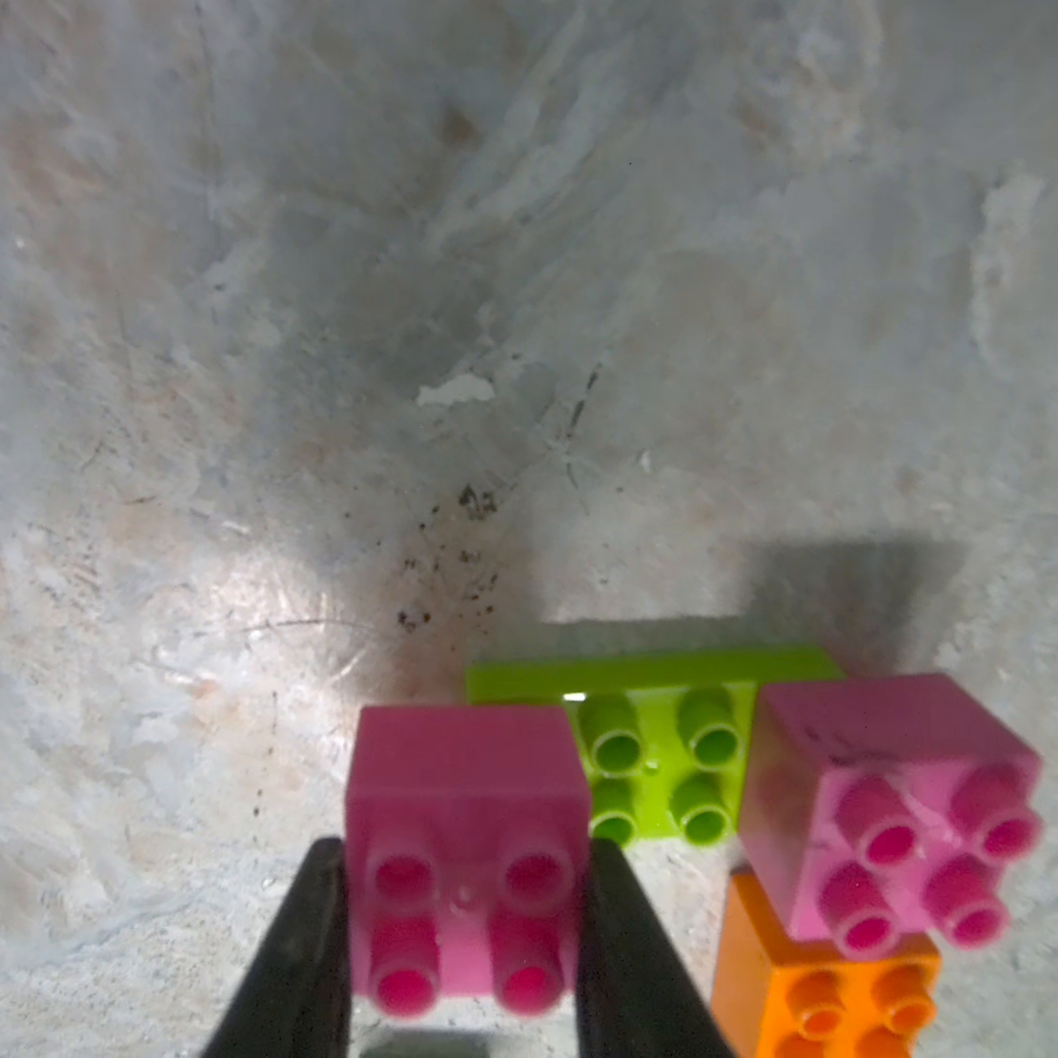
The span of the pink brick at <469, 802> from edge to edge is 1.3 inches.
